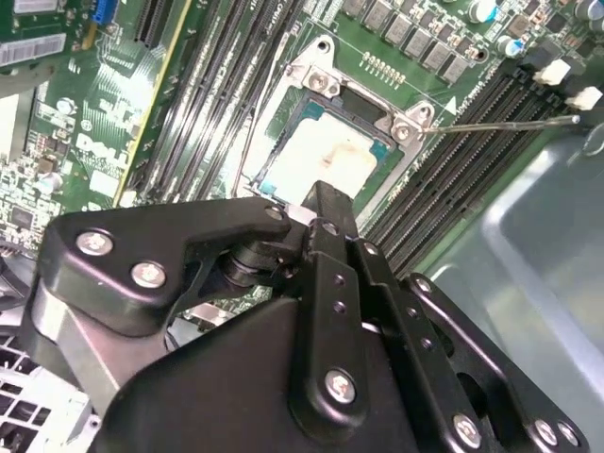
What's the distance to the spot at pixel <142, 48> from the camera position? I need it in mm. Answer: Looks like 165 mm.
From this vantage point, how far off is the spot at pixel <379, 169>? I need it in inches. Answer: The spot at pixel <379, 169> sits about 7.5 in away.
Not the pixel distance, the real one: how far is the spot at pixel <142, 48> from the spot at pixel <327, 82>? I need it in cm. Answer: Best guess: 8.4 cm.
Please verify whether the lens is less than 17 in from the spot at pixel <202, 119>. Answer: yes
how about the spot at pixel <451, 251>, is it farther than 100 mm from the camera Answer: yes
